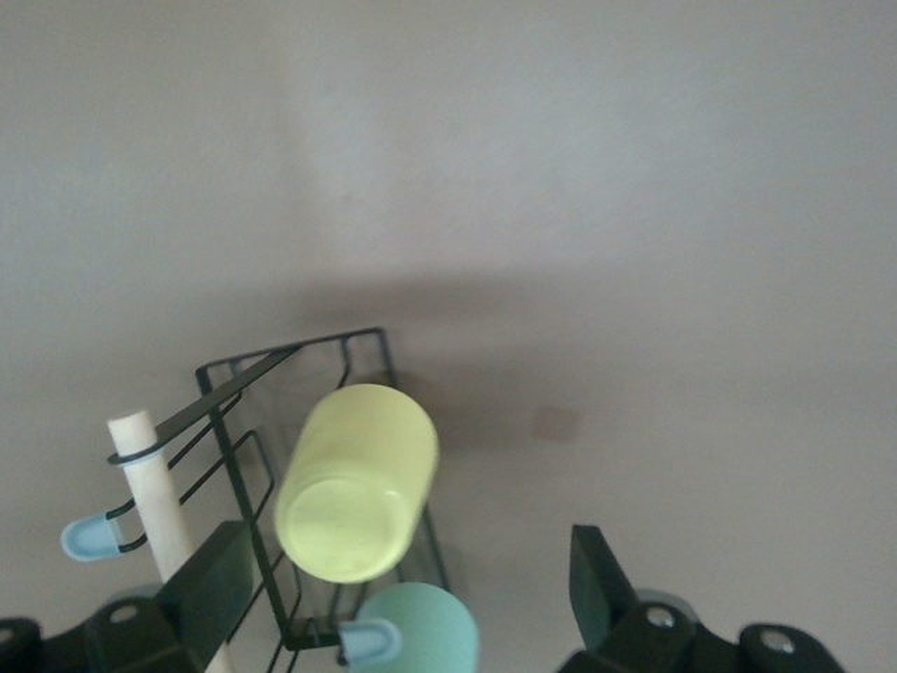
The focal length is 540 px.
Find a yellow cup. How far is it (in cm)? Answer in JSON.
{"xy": [362, 466], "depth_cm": 23.7}
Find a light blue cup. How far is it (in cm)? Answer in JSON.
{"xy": [412, 627], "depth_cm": 31.1}
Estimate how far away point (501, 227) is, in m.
0.34
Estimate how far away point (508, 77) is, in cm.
32.7
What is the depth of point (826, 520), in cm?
37.4
